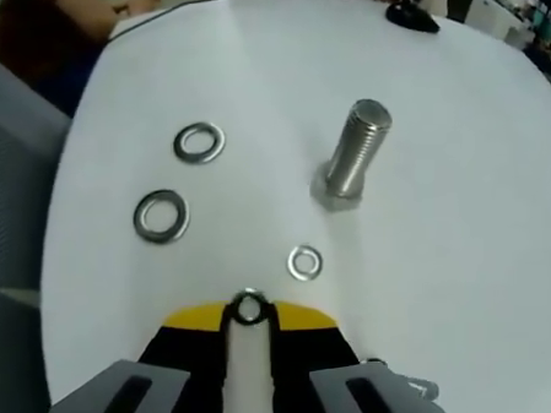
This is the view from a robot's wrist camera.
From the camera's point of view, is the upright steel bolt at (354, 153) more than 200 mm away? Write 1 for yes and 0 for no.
0

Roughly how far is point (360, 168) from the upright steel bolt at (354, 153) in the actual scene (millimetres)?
About 12 mm.

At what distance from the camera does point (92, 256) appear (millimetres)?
About 129 mm.

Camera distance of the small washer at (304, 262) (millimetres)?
About 139 mm.

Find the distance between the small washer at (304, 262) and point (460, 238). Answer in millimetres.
About 117 mm.

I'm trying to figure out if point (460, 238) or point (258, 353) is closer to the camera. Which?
Point (258, 353).

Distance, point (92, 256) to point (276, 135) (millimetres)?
About 147 mm.

